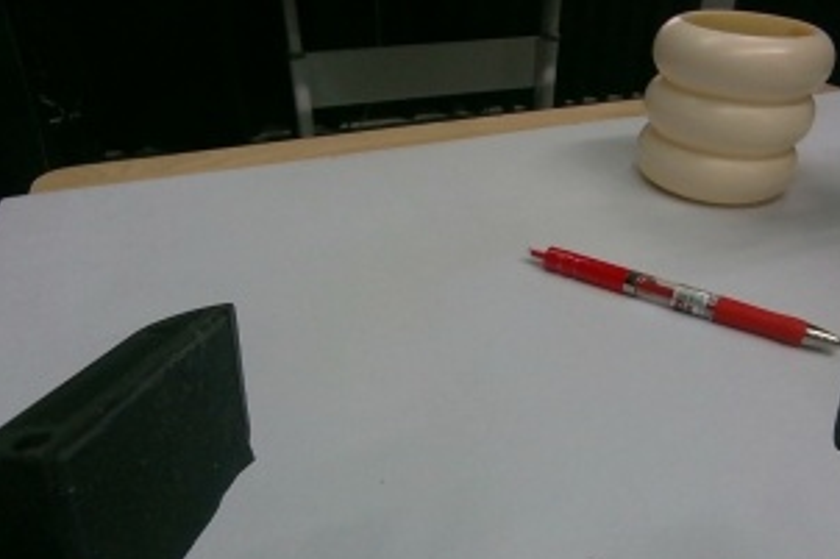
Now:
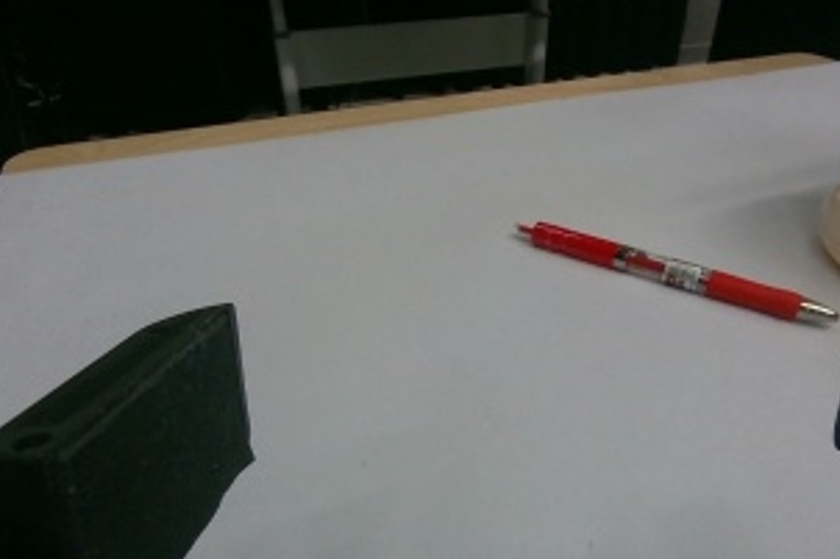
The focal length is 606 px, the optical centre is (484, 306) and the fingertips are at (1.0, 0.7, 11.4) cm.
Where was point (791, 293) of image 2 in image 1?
[796, 319]
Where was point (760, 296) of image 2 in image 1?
[766, 321]
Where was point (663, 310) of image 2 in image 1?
[671, 334]
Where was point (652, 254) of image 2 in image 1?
[660, 279]
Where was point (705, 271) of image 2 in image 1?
[711, 296]
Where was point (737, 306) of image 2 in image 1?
[743, 331]
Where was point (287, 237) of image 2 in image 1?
[303, 257]
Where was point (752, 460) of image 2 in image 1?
[757, 480]
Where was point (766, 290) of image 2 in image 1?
[771, 316]
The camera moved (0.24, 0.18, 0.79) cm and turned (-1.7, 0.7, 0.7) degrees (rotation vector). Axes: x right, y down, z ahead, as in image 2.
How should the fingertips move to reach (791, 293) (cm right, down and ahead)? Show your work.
In image 1: (796, 319)
Lens distortion: small
Without the rotation = (796, 319) rotated by (1.7, -0.7, -0.7) degrees = (787, 297)
Disparity in x = 787 − 791 = -4 px, too small to triangulate
Estimated depth ≈ 25.9 cm
Right of the camera = (x − centre x) × depth ÷ focal length = (791 − 484) × 25.9 ÷ 606 = 13.1 cm
Down from the camera = (y − centre y) × depth ÷ focal length = (293 − 306) × 25.9 ÷ 606 = -0.6 cm
From the fingertips = (right, down, depth) − fingertips = (13.1, -0.6, 25.9) − (1.0, 0.7, 11.4) = (12.1, -1.3, 14.5) cm
Is that point where the fingertips would close? no
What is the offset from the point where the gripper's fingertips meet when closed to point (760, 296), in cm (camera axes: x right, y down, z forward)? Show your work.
In image 1: (766, 321)
Lens distortion: small
Without the rotation = (766, 321) rotated by (1.7, -0.7, -0.7) degrees = (757, 300)
Disparity in y = 300 − 296 = 4 px, too small to triangulate
Estimated depth ≈ 26.1 cm
Right of the camera = (x − centre x) × depth ÷ focal length = (760 − 484) × 26.1 ÷ 606 = 11.9 cm
Down from the camera = (y − centre y) × depth ÷ focal length = (296 − 306) × 26.1 ÷ 606 = -0.4 cm
From the fingertips = (right, down, depth) − fingertips = (11.9, -0.4, 26.1) − (1.0, 0.7, 11.4) = (10.9, -1.1, 14.7) cm
Is that point where the fingertips would close? no
